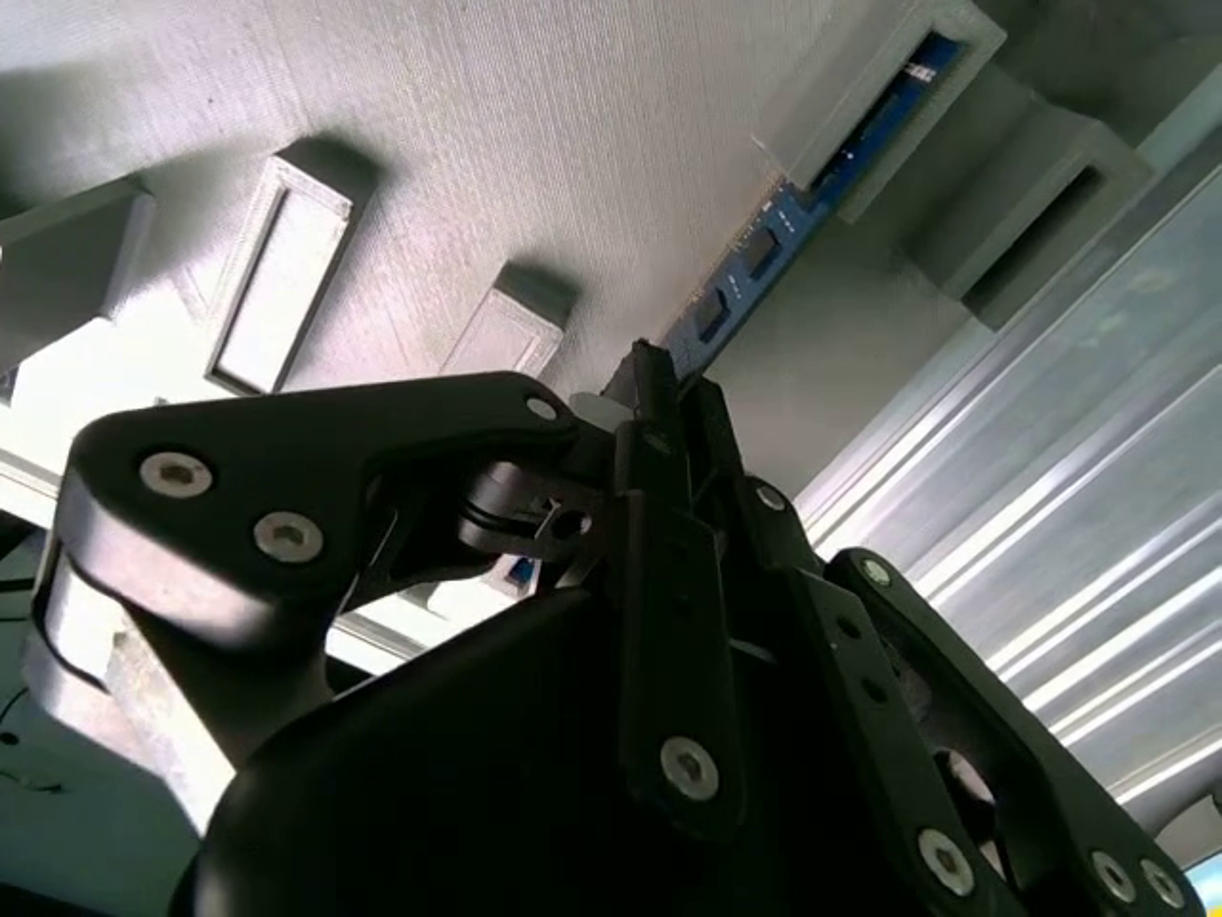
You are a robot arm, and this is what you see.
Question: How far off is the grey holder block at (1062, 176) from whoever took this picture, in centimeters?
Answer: 12.5 cm

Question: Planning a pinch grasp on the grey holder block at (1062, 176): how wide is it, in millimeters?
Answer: 24 mm

